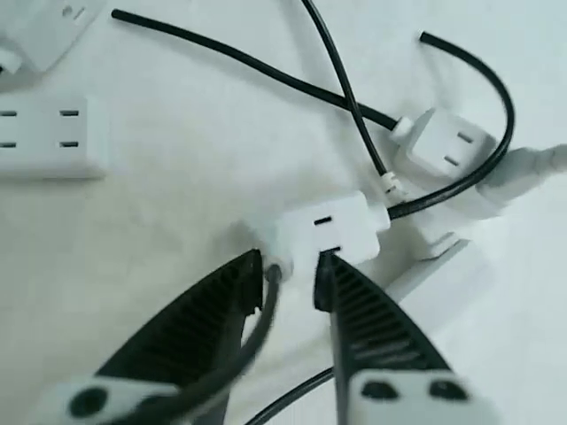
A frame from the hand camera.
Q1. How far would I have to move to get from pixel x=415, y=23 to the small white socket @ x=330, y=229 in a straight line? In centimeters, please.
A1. The distance is about 10.9 centimeters.

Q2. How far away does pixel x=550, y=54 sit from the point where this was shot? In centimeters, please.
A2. 19.0 centimeters, roughly.

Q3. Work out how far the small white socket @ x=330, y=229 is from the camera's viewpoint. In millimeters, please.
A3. Roughly 147 millimeters from the viewpoint.

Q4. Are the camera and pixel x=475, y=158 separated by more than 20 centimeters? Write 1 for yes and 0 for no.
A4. 0

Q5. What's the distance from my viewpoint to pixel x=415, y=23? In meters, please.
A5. 0.186 meters.

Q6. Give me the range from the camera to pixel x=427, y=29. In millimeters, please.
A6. Its depth is about 186 millimeters.

